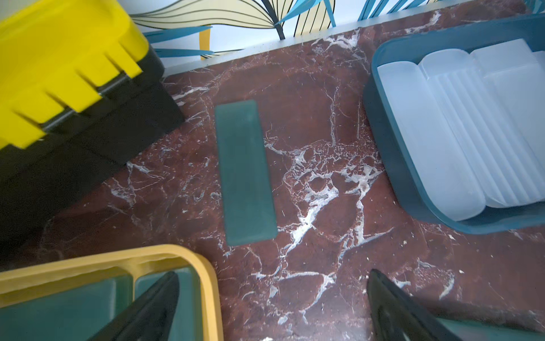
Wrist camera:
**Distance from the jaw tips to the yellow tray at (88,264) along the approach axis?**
roughly 7.0cm

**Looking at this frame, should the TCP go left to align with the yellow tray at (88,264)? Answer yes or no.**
yes

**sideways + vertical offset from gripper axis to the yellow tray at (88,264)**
18.7cm to the left and 8.0cm down

